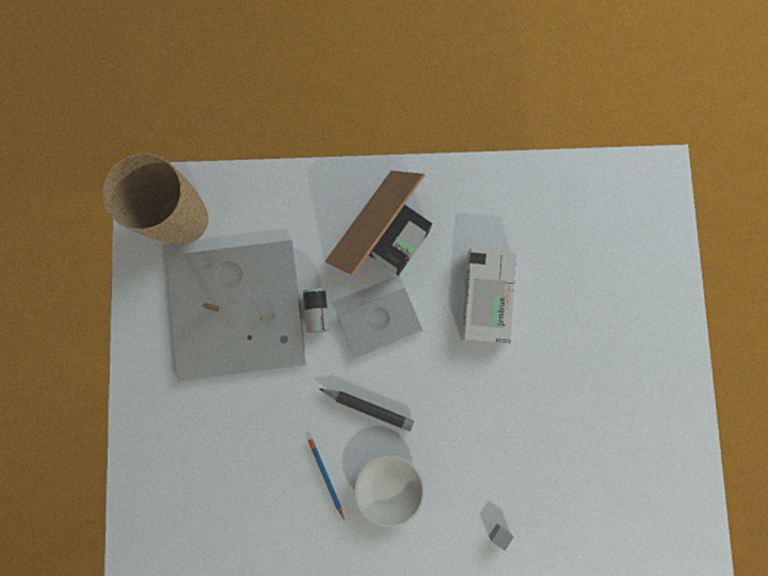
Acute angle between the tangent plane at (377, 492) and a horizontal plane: 2°
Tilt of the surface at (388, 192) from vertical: 35°
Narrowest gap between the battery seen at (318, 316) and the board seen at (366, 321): 13 millimetres
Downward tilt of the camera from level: 83°
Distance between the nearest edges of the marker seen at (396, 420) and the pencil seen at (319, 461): 61 millimetres
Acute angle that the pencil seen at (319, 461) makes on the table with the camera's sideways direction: 66°
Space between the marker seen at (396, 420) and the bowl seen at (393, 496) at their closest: 37 millimetres
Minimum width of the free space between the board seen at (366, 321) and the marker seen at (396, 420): 49 millimetres
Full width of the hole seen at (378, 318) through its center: 34 millimetres
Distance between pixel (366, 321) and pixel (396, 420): 146 millimetres
